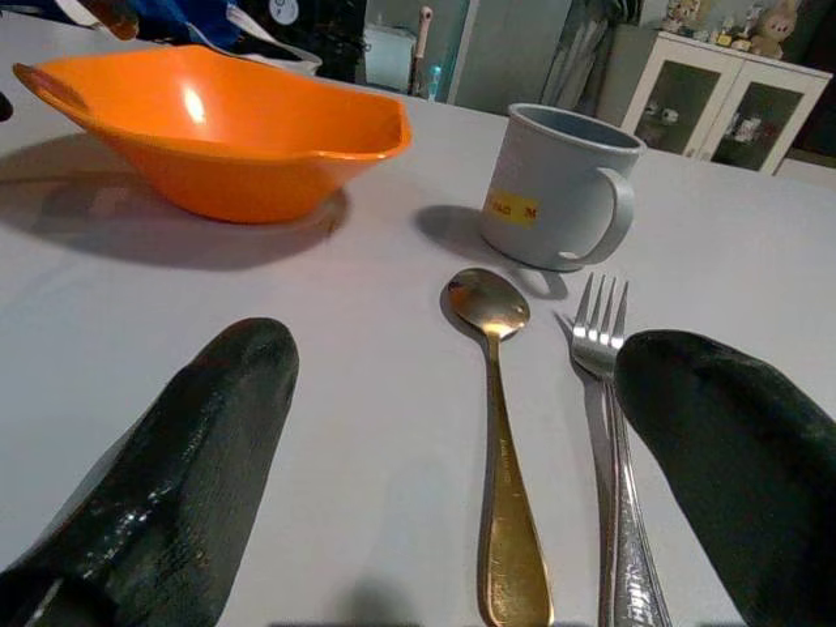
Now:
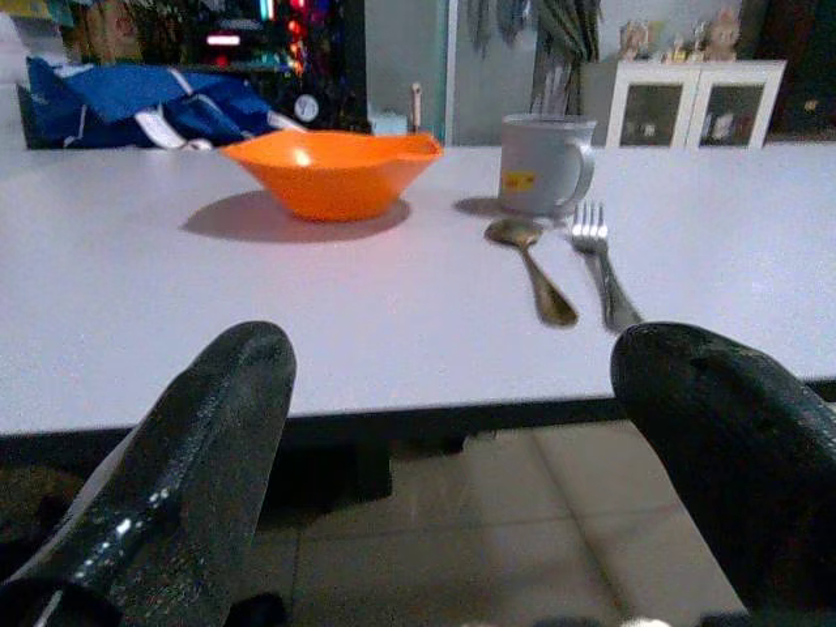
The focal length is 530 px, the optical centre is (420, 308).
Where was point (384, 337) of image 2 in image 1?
out of view
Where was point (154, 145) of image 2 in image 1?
[64, 17]
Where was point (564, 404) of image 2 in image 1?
out of view
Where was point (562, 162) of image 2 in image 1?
[584, 199]
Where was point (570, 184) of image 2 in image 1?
[588, 237]
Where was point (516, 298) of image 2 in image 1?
[453, 500]
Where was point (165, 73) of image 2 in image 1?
out of view
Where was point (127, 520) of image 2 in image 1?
on the gripper
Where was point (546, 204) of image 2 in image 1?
[546, 254]
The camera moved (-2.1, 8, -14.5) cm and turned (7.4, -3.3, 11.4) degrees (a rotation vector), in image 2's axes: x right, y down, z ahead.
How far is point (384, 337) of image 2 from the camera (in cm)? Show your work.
In image 1: out of view, so can't triangulate
Estimated depth: about 25.3 cm
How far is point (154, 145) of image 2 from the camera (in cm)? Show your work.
In image 1: (64, 17)
Lens distortion: small
Corrected for the turn = (64, 17) rotated by (-7.4, 3.3, -11.4) degrees = (84, 174)
Parallax in x = 84 - 154 = -70 px
Pixels from centre = 84 - 420 = -336 px
Depth = (focal length * move right - pixels from centre * move ahead) / parallax = (530 * (-2.1) - (-336) * (-14.5)) / (-70) = (-1113 - 4872) / (-70) = -5985 / (-70) = 85.5 cm
